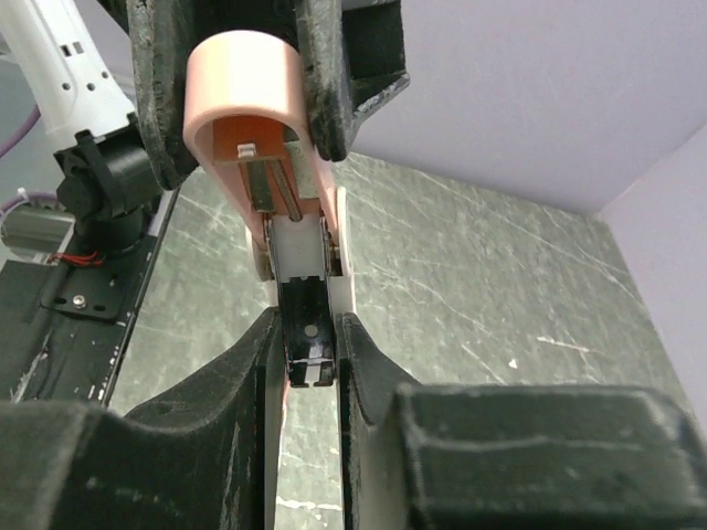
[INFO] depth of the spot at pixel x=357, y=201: 676 mm
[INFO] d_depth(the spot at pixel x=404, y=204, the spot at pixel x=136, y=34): 623 mm
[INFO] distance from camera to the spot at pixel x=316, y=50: 79 mm
